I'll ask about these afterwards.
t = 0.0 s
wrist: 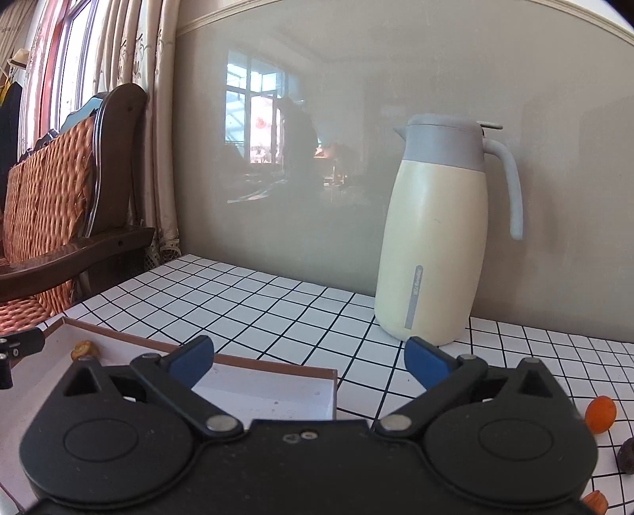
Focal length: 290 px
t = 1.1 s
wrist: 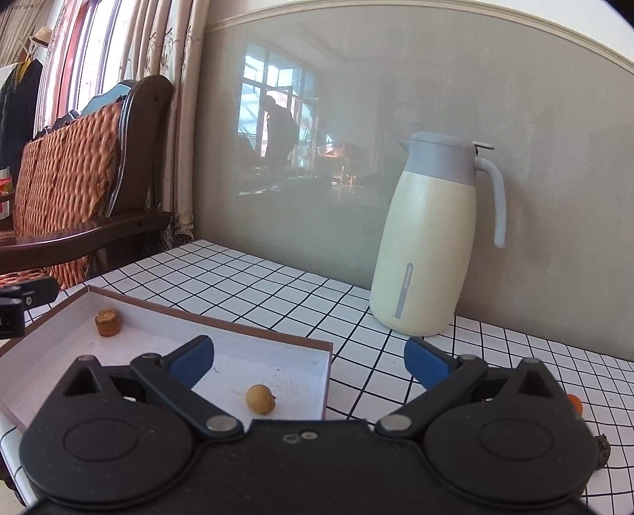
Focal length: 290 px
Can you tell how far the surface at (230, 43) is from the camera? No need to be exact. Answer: The camera is 54cm from the surface at (230, 43).
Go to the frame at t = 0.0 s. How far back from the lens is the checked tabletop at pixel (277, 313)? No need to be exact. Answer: The camera is 42cm from the checked tabletop at pixel (277, 313).
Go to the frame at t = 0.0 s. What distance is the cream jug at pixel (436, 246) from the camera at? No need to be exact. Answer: Roughly 30cm from the viewpoint.
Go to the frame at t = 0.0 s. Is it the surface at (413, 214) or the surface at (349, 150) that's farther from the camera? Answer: I think the surface at (349, 150).
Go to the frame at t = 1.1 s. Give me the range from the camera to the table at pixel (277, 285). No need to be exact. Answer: The depth is 51cm.
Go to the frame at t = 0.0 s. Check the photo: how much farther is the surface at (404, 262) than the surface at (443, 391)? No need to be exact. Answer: Estimated 26cm.
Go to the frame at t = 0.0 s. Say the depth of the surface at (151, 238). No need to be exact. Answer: Maybe 60cm.
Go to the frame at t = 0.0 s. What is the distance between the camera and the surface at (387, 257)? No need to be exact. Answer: Approximately 36cm.
